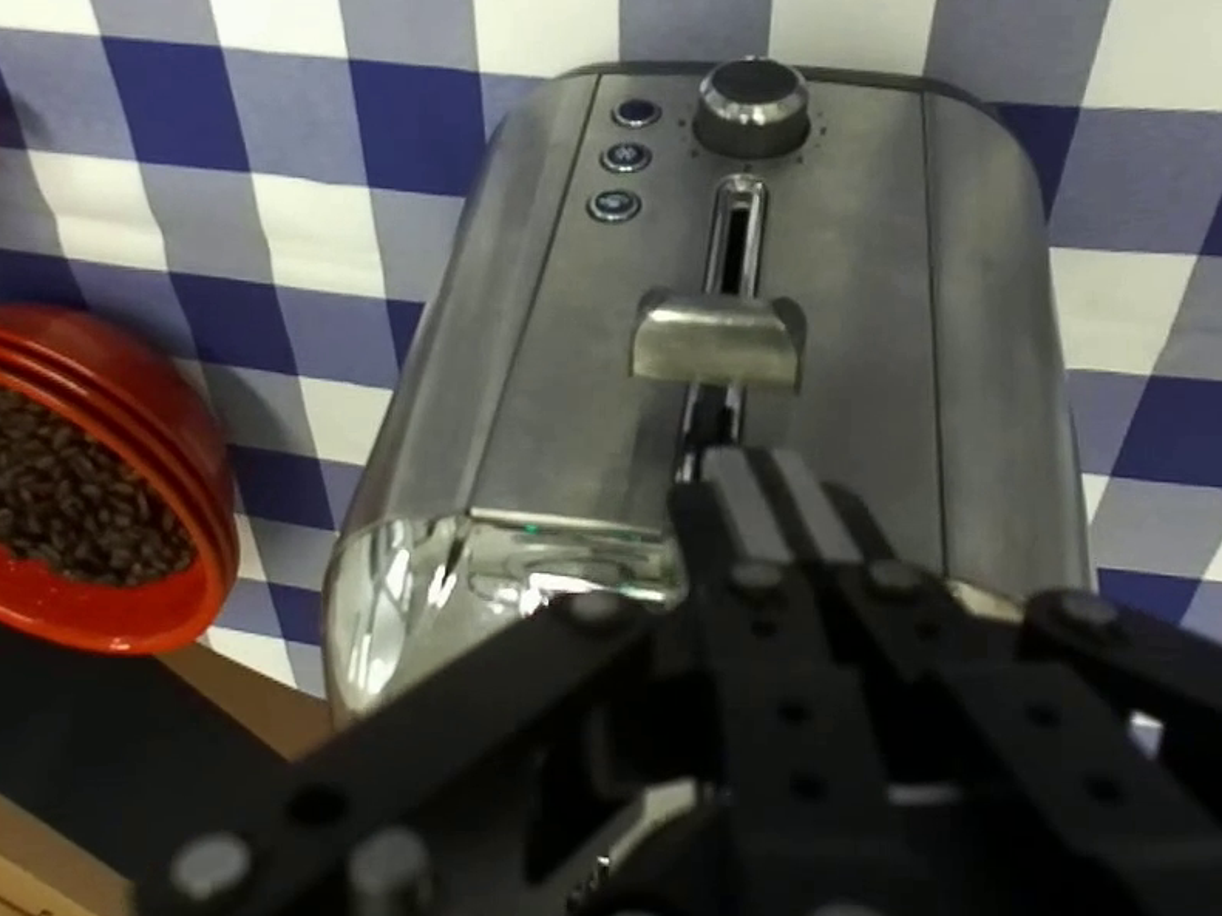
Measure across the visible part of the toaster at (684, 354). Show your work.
Actual span ≈ 14.2 cm
Edge pixels: (390, 406), (1049, 290)
Span in pixels = √((1049 − 390)² + (406 − 290)²) = 669 px
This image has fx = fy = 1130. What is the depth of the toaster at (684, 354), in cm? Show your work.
Distance from the camera = focal length × actual span / span in pixels = 1130 × 14.2 / 669 = 24.0 cm
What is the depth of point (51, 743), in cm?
83.3
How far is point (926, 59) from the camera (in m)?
0.291
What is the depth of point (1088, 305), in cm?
32.5
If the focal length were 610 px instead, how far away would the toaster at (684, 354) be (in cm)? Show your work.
Distance from the camera = focal length × actual span / span in pixels = 610 × 14.2 / 669 = 12.9 cm
